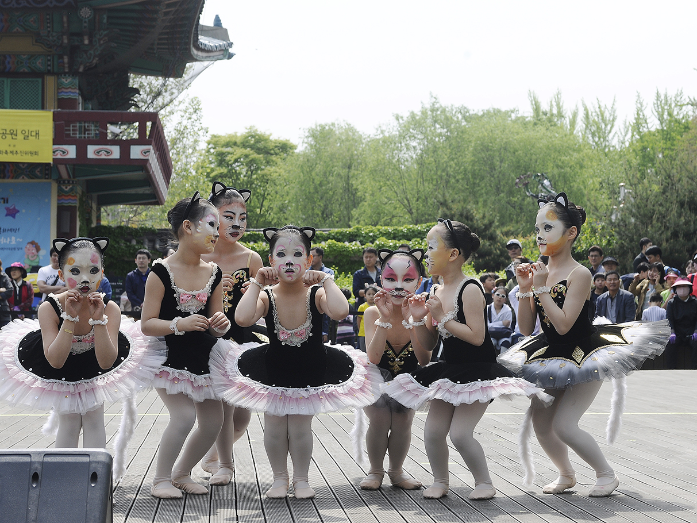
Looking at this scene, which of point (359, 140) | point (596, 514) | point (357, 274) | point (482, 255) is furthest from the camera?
point (359, 140)

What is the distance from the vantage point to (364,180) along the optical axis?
44.8 m

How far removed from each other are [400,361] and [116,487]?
1887 mm

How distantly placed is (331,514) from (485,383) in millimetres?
1123

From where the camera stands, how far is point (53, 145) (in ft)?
51.8

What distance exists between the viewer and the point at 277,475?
4.32m

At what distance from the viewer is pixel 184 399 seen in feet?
14.2

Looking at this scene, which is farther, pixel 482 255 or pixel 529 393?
pixel 482 255

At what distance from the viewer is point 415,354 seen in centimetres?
463

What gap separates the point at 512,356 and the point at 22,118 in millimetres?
13940

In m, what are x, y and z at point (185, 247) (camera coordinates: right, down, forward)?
(-0.99, -0.09, 4.49)

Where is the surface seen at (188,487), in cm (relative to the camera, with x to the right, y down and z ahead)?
(-94, 133, 435)

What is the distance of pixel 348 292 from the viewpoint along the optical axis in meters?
13.9

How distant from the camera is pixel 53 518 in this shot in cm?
223

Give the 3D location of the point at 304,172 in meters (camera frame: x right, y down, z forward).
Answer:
(-2.73, -5.47, 45.56)

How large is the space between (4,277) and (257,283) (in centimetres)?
785

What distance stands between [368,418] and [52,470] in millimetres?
2595

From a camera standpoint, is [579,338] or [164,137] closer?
[579,338]

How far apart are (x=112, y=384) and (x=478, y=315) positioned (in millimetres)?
2144

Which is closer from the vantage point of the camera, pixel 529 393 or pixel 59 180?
pixel 529 393

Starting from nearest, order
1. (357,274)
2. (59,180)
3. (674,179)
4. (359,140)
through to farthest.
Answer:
(357,274)
(59,180)
(674,179)
(359,140)

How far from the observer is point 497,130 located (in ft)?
144

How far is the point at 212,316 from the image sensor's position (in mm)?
4390
